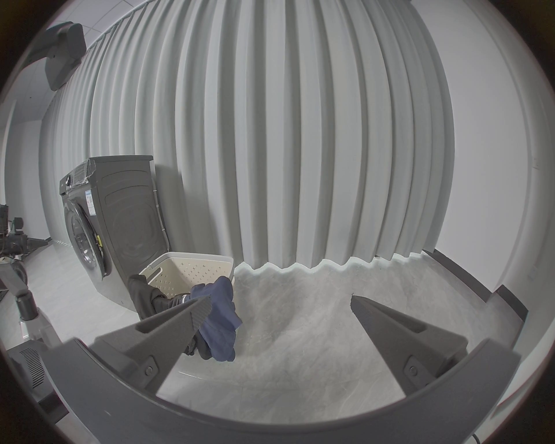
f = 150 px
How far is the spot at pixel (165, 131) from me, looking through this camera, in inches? It's about 29.6 inches away.
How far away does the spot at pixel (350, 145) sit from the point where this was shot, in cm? It's about 79.0 centimeters away.
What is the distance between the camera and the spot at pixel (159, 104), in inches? The spot at pixel (159, 104) sits about 25.9 inches away.
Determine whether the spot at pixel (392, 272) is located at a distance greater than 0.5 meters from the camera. Yes.
